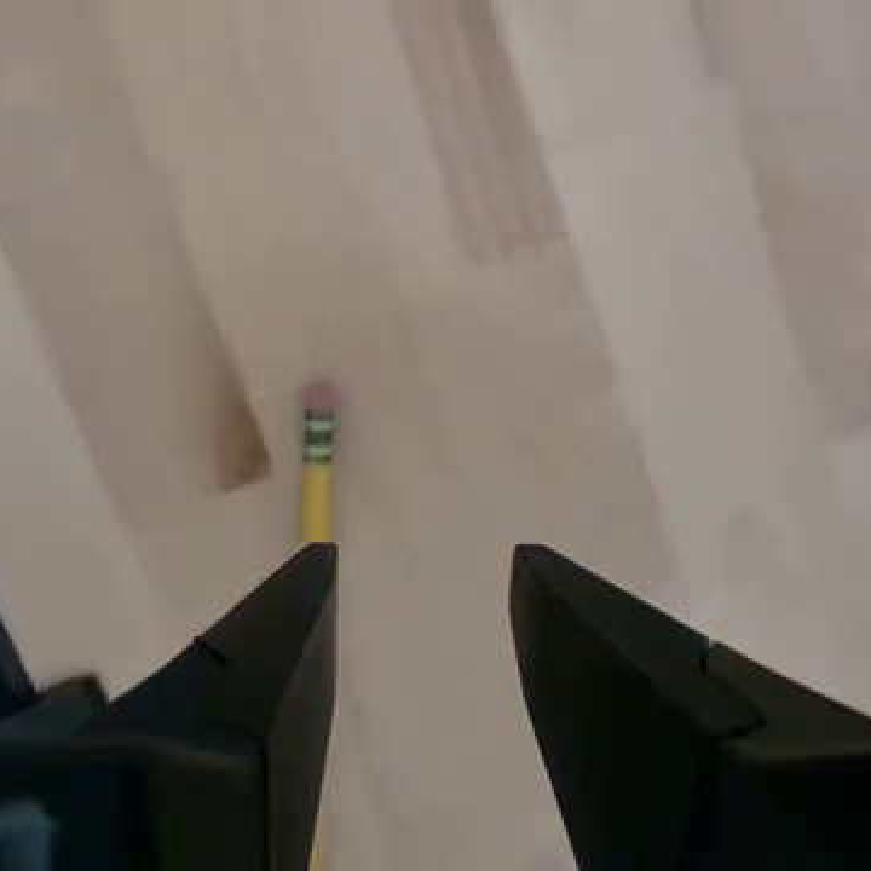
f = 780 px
If the hand keeps moving straight where it points, how far until the fingertips are level with the yellow pencil at column 315, row 475? Answer in mm. A rough figure will do. 100 mm.
Where's the yellow pencil at column 315, row 475 relative to the claw, left or right? Left.
